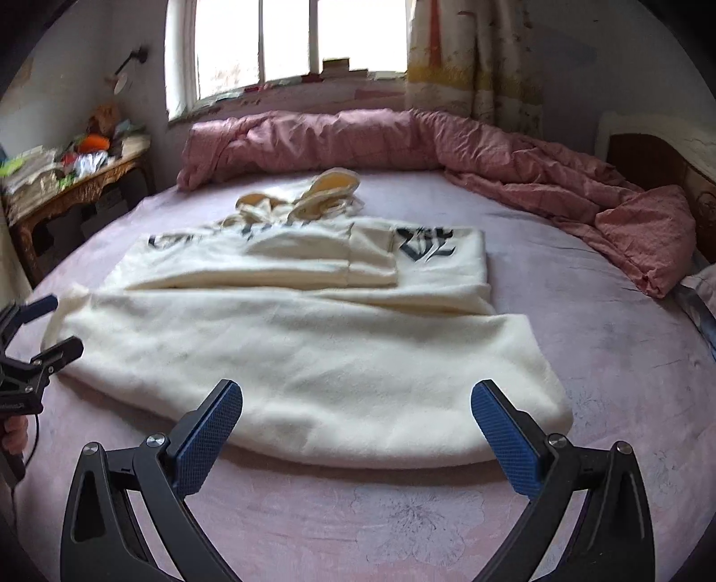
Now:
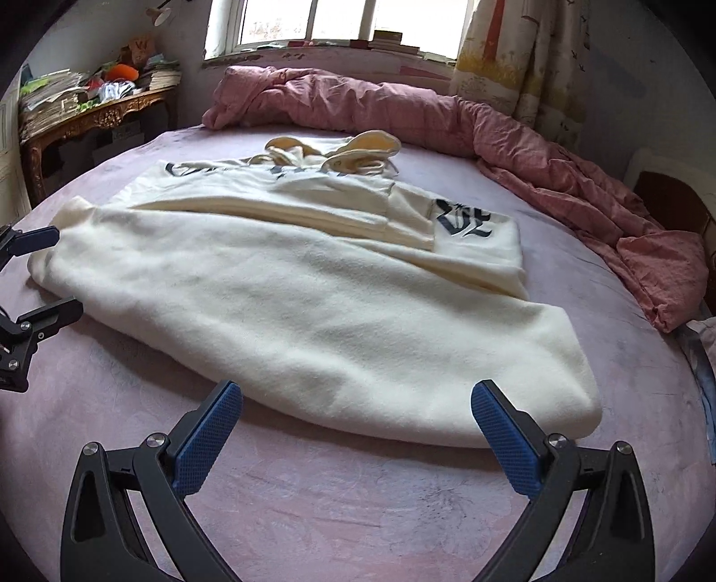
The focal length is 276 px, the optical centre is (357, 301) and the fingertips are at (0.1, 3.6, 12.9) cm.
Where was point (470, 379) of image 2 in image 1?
[431, 405]
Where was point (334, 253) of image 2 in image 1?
[298, 311]
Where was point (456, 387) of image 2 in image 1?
[416, 415]
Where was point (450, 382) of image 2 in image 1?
[410, 411]
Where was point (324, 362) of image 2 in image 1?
[296, 411]
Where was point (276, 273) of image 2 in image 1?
[250, 339]
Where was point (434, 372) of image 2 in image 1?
[395, 404]
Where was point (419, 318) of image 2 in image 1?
[379, 356]
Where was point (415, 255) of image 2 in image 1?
[372, 297]
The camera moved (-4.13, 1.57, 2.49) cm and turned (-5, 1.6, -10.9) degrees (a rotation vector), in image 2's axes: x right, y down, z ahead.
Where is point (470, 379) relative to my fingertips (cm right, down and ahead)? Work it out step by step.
Same point in image 1: (431, 405)
Lens distortion: too large to triangulate
Depth ≈ 17.3 cm
Right of the camera ≈ 7.8 cm
Down from the camera ≈ 5.4 cm
Offset = (right, down, depth) - fingertips = (7.8, 5.4, 17.3) - (0.1, 3.6, 12.9) = (7.7, 1.8, 4.4) cm
Would the fingertips close on that exact spot? no
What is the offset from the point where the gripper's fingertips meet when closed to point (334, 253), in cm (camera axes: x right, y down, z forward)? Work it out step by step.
Same point in image 1: (298, 311)
Lens distortion: small
With the camera's turn undone = (298, 311) rotated by (5, -1.6, 10.9) degrees = (291, 275)
Shift in x = 291 - 334 = -43 px
Pixels from centre = 291 - 357 = -66 px
Depth = (focal length × move right - pixels from centre × move ahead) / shift = (276 × (-4.13) - (-66) × 2.49) / (-43) = (-1139.88 - (-164.34)) / (-43) = -975.54 / (-43) = 22.7 cm
Right of the camera = (x - centre x) × depth / focal length = (334 - 357) × 22.7 / 276 = -1.9 cm
Down from the camera = (y - centre y) × depth / focal length = (253 - 301) × 22.7 / 276 = -3.9 cm
Offset = (right, down, depth) - fingertips = (-1.9, -3.9, 22.7) - (0.1, 3.6, 12.9) = (-2.0, -7.5, 9.8) cm
Would the fingertips close on that exact spot? no
